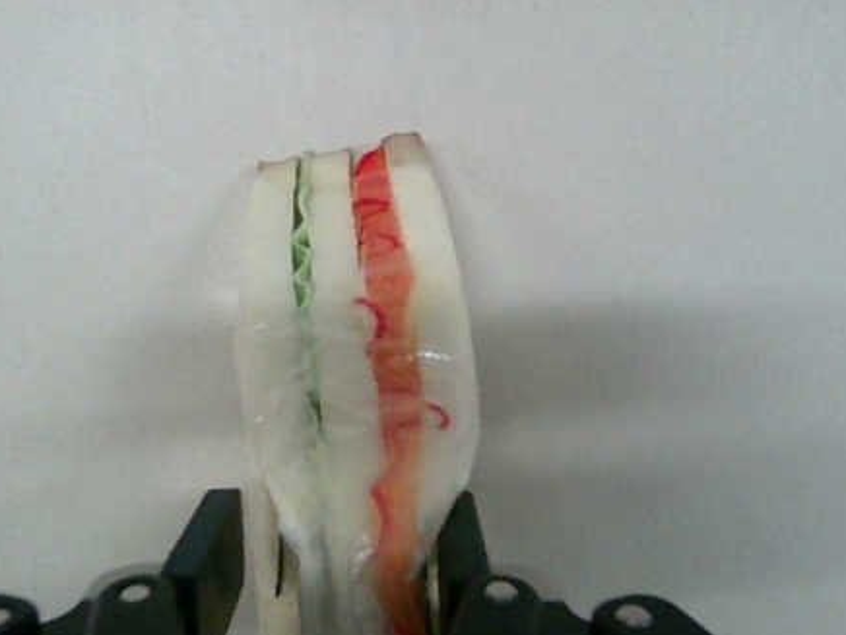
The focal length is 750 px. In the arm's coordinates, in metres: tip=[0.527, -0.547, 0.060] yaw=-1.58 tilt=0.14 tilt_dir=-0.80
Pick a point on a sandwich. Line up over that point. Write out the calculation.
Sandwich: at (356, 410)
Spot straight below the gripper: (343, 526)
Gap right in the picture ≈ 0.003 m
Gap up in the picture ≈ 0.028 m
Picture right, in the arm's axes = (cos(yaw), sin(yaw)) = (cos(-1.58), sin(-1.58)) = (-0.009, -1.000)
Picture up, in the arm's axes = (-sin(yaw), cos(yaw)) = (1.000, -0.009)
Move = gap right · picture right + gap up · picture up = 0.003 · (-0.009, -1.000) + 0.028 · (1.000, -0.009) = (0.028, -0.003) m
Goal = tip + move = (0.527, -0.547) + (0.028, -0.003) = (0.555, -0.550) m
Length of the move = √(0.028² + (-0.003)²) = 0.028 m
Already lined up (within 0.02 m)? 0.028 ≥ 0.02, so no
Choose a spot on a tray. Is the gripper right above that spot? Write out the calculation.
Tray: at (705, 160)
Spot straight below the gripper: (343, 526)
Gap right in the picture ≈ 0.106 m
Gap up in the picture ≈ 0.083 m
Picture right, in the arm's axes = (cos(yaw), sin(yaw)) = (cos(-1.58), sin(-1.58)) = (-0.009, -1.000)
Picture up, in the arm's axes = (-sin(yaw), cos(yaw)) = (1.000, -0.009)
Move = gap right · picture right + gap up · picture up = 0.106 · (-0.009, -1.000) + 0.083 · (1.000, -0.009) = (0.082, -0.107) m
Goal = tip + move = (0.527, -0.547) + (0.082, -0.107) = (0.609, -0.654) m
Length of the move = √(0.082² + (-0.107)²) = 0.135 m
Lined up (within 0.02 m)? 0.135 ≥ 0.02, so no
